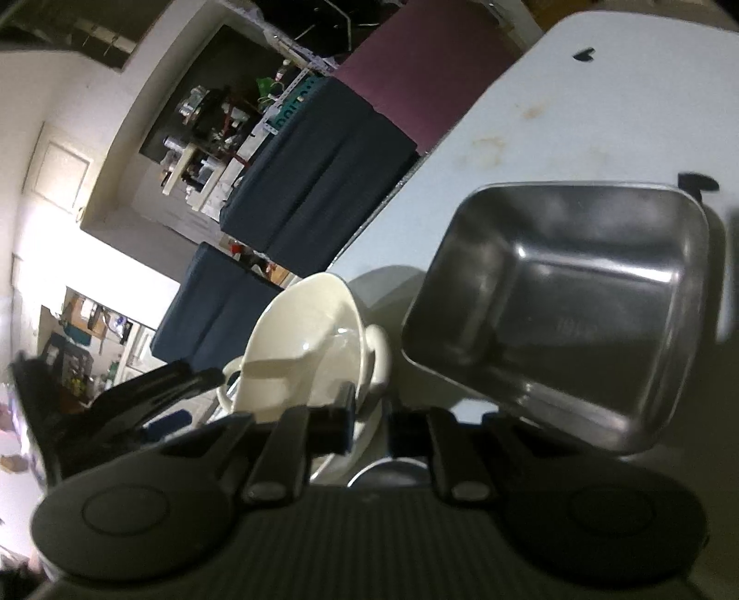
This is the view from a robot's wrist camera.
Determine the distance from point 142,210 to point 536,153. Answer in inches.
Approximately 96.6 inches
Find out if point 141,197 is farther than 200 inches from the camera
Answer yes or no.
No
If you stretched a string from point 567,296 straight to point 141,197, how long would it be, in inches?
Approximately 98.1 inches
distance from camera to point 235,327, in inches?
Approximately 33.6 inches
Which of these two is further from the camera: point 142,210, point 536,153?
Point 142,210
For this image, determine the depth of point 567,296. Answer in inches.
Approximately 7.0 inches
